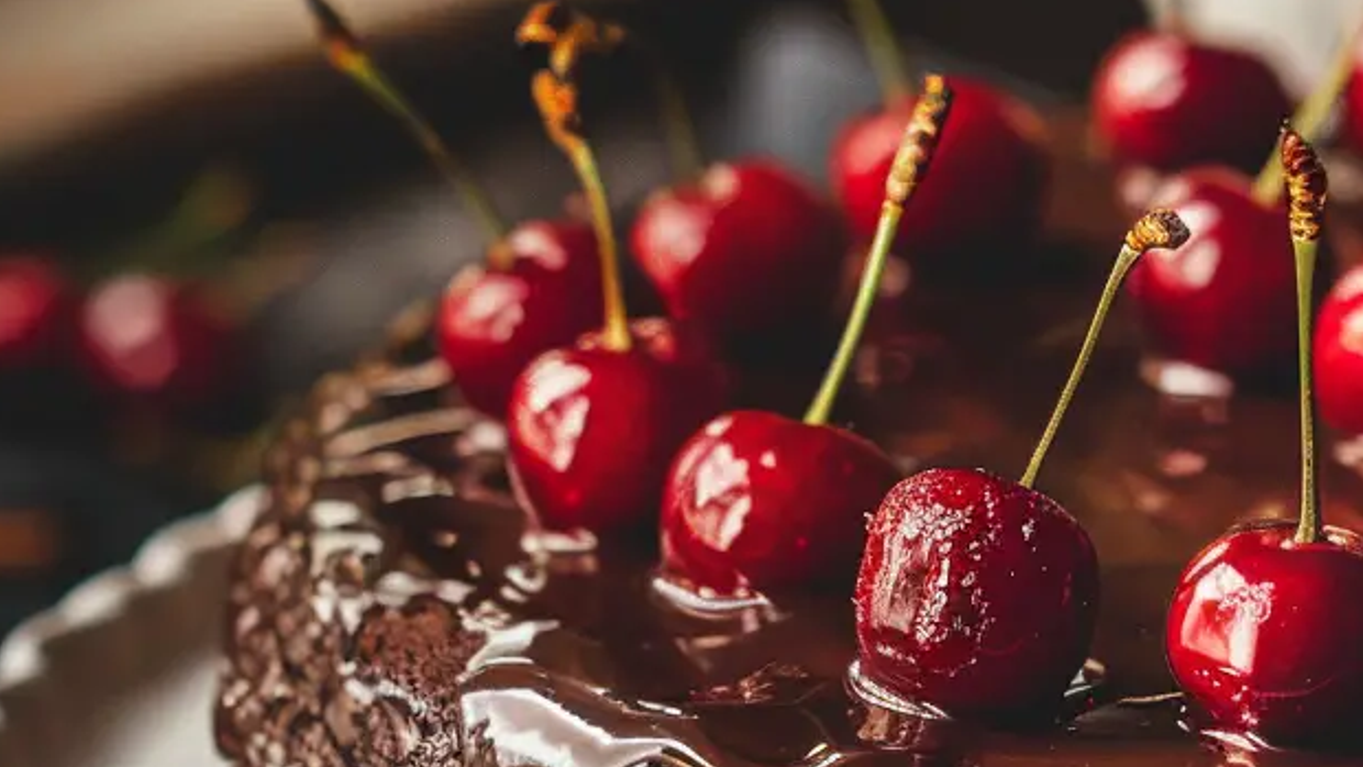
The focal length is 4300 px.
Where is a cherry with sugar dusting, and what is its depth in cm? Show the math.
Position in the image: (1295, 579)
Opposite edges: (1287, 741), (1304, 143)
Apparent size = sqrt((1304 - 1287)^2 + (741 - 143)^2) = 598 px
True size ≈ 5.2 cm
Distance from the camera = focal length * true size / apparent size = 4300 * 5.2 / 598 = 37.4 cm
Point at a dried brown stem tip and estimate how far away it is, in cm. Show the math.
Position in the image: (920, 141)
Opposite edges: (893, 205), (942, 75)
Apparent size = sqrt((942 - 893)^2 + (205 - 75)^2) = 139 px
True size ≈ 1.3 cm
Distance from the camera = focal length * true size / apparent size = 4300 * 1.3 / 139 = 40.2 cm
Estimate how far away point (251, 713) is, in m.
0.43
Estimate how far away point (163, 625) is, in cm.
52.0
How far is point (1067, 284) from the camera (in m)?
0.49
